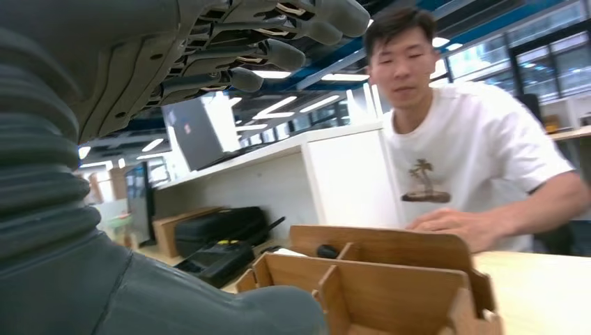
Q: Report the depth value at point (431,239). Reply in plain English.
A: It's roughly 18.4 cm from the lens.
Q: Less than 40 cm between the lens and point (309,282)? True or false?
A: True.
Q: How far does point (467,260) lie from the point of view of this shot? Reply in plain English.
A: 16.9 cm.
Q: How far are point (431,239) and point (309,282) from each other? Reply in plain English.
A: They're about 10.7 cm apart.
